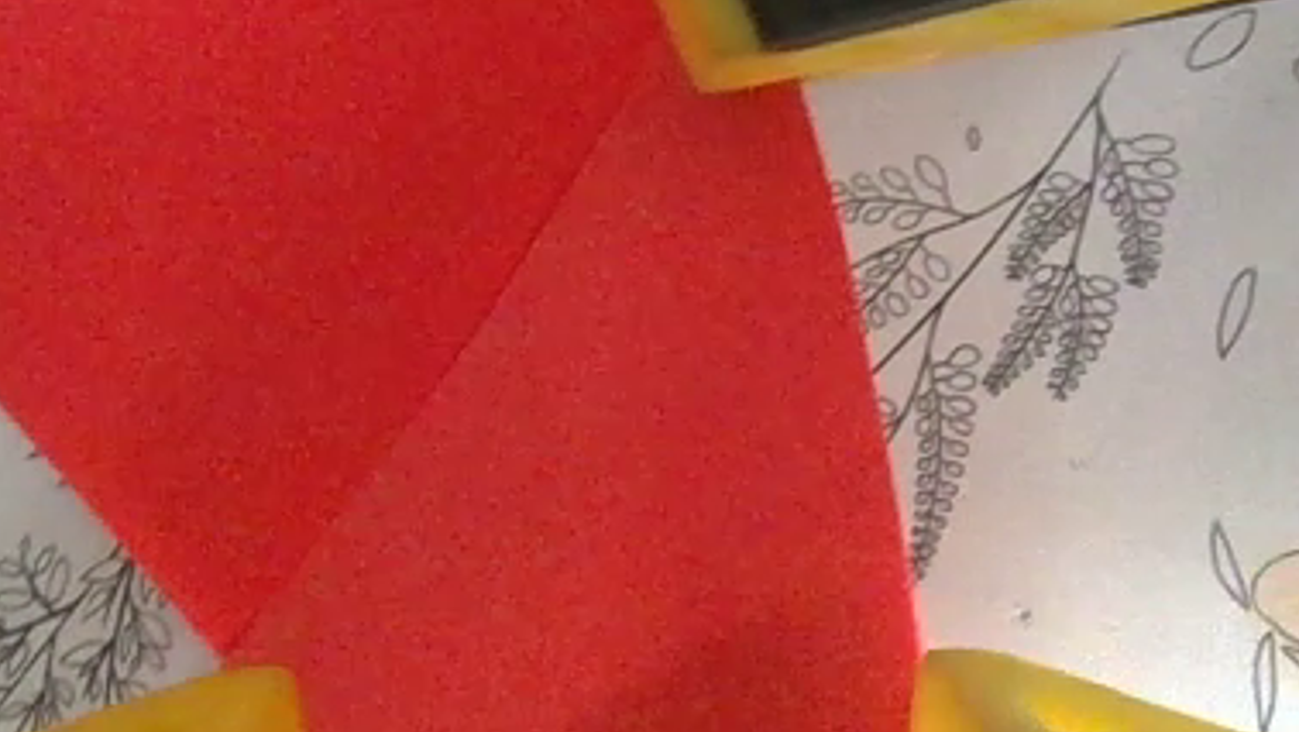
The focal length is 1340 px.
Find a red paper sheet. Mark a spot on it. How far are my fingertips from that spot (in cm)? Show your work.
Where the fingertips would meet: pixel (608, 729), depth: about 9.4 cm
Red paper sheet: pixel (214, 49), depth: about 15.1 cm
Forward = object depth - fingertip depth = 15.1 - 9.4 = 5.7 cm
Right of the fingertips: about -4.3 cm
Down from the fingertips: about -5.6 cm
Total distance = sqrt(forward^2 + right^2 + down^2) = sqrt(5.7^2 + (-4.3)^2 + (-5.6)^2) = 9.1 cm
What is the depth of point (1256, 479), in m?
0.135
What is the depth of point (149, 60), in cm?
15.2
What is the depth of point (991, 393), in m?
0.140
